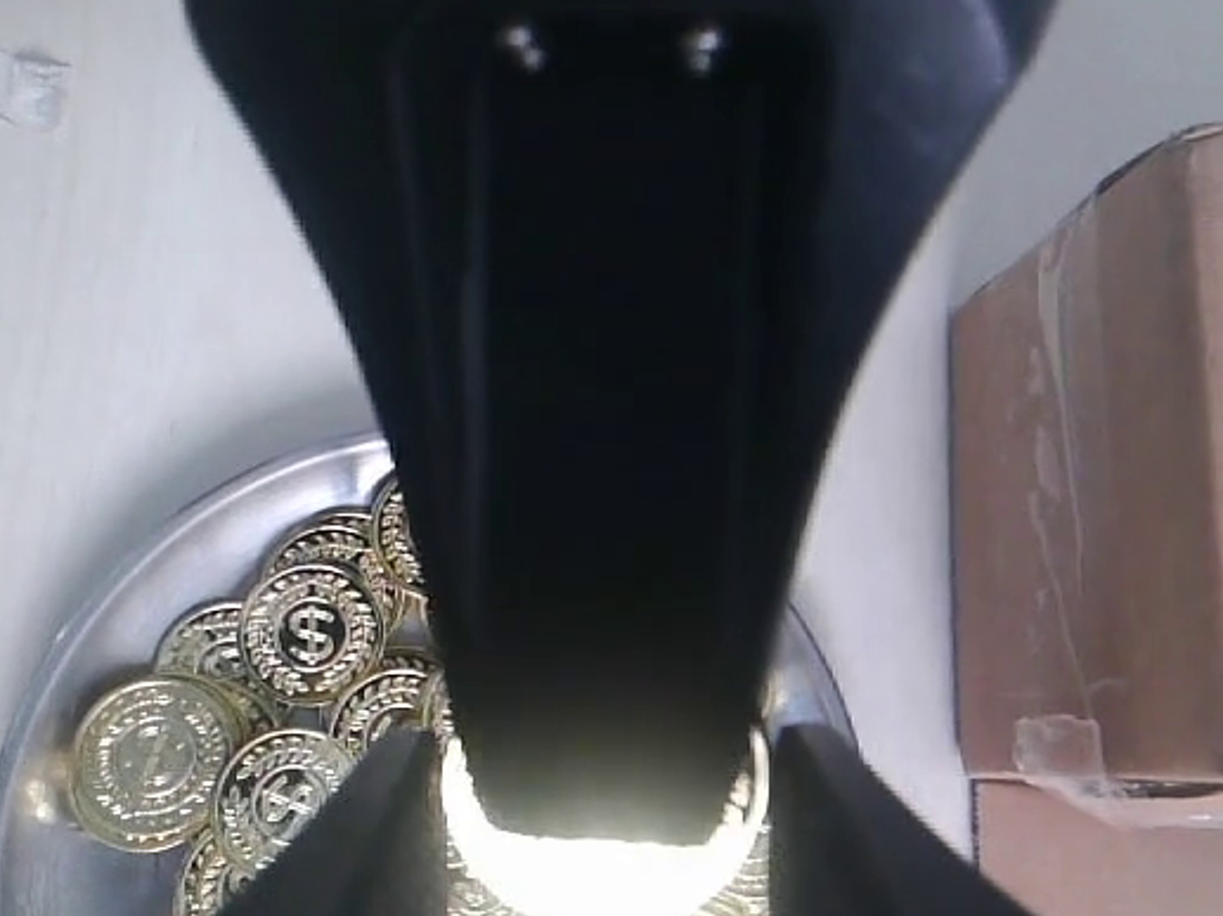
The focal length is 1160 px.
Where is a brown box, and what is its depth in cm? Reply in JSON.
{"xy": [1165, 441], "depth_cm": 24.0}
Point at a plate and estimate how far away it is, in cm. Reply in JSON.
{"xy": [43, 777], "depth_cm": 26.1}
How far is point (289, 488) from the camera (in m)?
0.28
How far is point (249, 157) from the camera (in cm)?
30.9
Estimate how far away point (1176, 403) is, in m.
0.24
